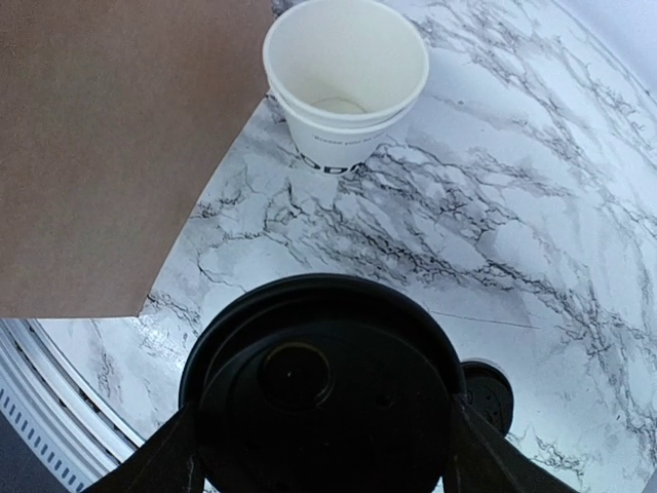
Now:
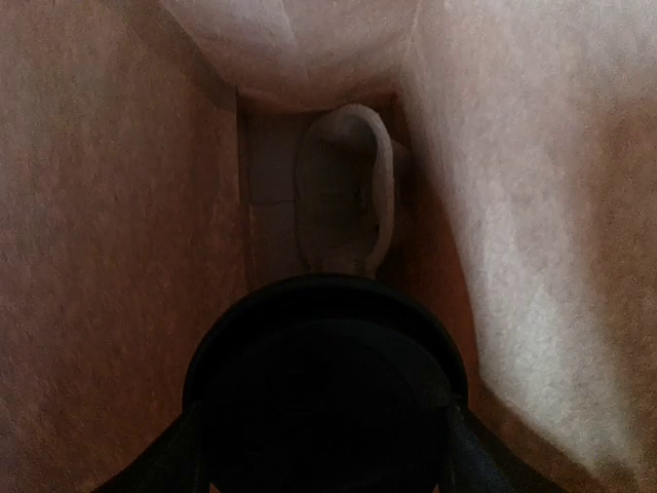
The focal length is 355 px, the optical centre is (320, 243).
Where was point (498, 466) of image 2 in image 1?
on the gripper
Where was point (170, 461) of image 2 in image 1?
on the gripper
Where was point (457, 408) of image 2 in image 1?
on the gripper
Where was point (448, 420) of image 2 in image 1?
on the gripper
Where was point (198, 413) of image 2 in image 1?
on the gripper
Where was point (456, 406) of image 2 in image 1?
on the gripper
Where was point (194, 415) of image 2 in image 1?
on the gripper
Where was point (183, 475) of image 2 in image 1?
on the gripper
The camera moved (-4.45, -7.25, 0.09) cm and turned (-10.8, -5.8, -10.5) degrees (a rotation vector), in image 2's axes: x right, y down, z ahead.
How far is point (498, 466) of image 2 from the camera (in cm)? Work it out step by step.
Same point in image 1: it moves with the camera, so can't triangulate
Depth ≈ 5.8 cm
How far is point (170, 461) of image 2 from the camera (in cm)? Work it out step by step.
Same point in image 1: it moves with the camera, so can't triangulate
Depth ≈ 6.5 cm
